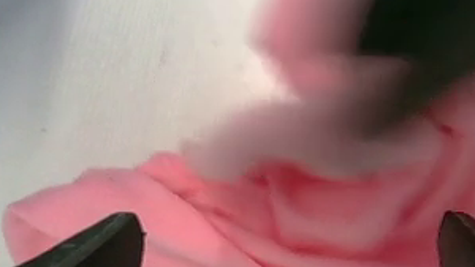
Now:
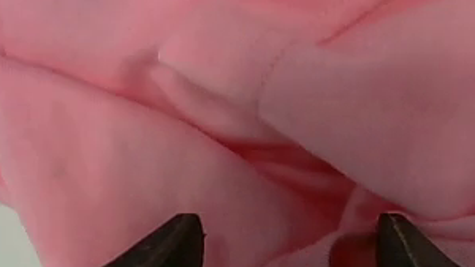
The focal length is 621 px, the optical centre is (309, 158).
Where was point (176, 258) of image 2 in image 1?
on the gripper
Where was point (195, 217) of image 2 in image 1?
on the gripper
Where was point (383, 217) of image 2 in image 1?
on the gripper
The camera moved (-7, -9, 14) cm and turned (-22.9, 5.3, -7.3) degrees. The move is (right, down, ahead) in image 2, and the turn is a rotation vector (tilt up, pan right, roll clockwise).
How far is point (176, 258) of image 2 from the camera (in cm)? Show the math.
Same point in image 1: it moves with the camera, so can't triangulate
Depth by eye: about 12.1 cm
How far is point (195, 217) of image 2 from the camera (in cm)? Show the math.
Same point in image 1: it moves with the camera, so can't triangulate
Depth by eye: about 14.4 cm
